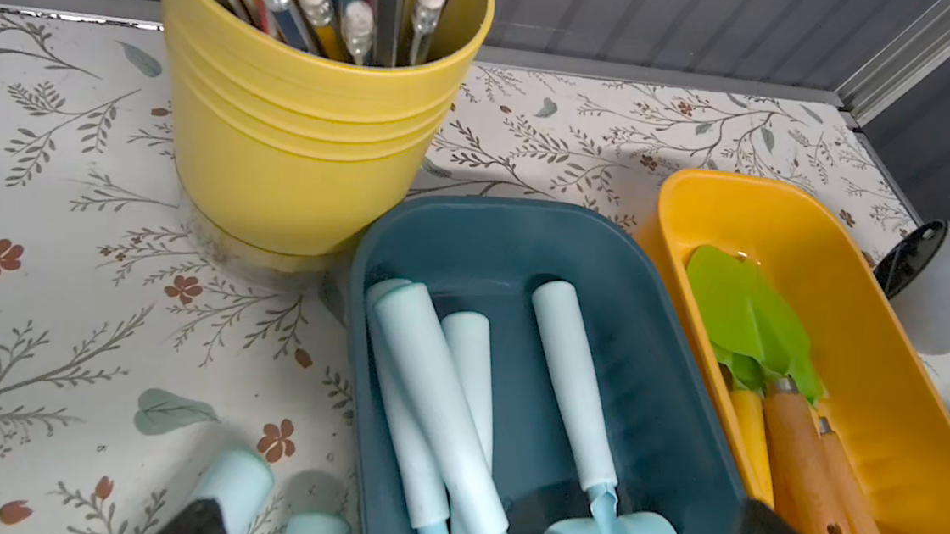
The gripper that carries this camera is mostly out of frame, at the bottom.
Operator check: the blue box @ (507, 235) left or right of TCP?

right

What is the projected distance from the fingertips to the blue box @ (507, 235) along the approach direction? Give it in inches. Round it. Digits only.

8

